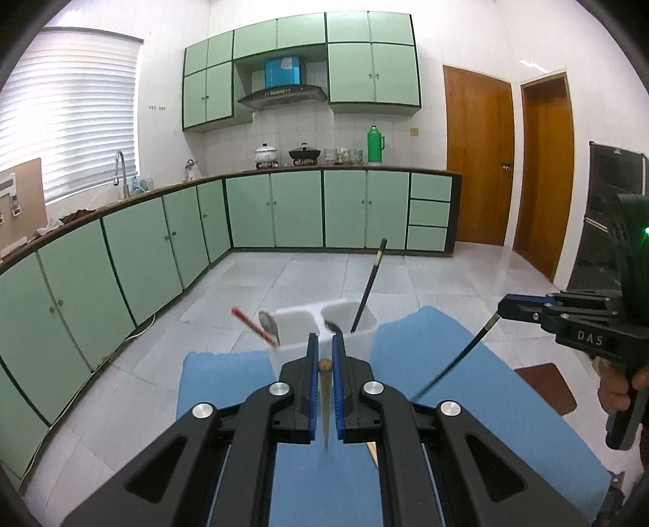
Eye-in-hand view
Depth of the point at 197,196 from the viewer?
170.6 centimetres
Compared with the point at 291,367, is the point at 349,438 closer to the camera?
yes
Distance of the point at 405,158 from the lens?
224.6 centimetres
Need depth of the point at 529,333 from the camera.
109.3 centimetres
The point at 258,98 or the point at 146,356: which one is farther away from the camera?
the point at 258,98
